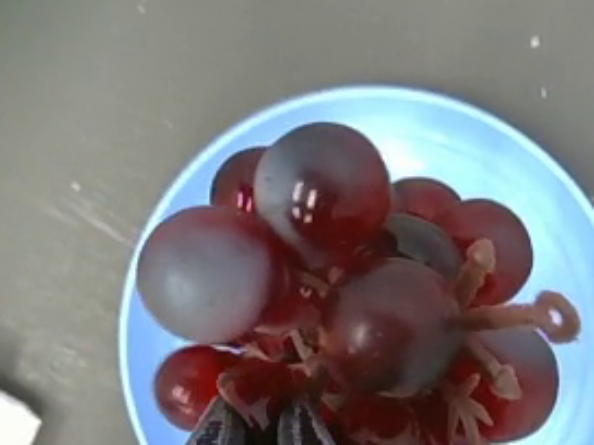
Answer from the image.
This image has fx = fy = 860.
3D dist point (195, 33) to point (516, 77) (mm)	138
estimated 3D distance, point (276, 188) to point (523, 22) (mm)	243
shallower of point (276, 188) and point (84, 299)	point (276, 188)
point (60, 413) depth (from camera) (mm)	383
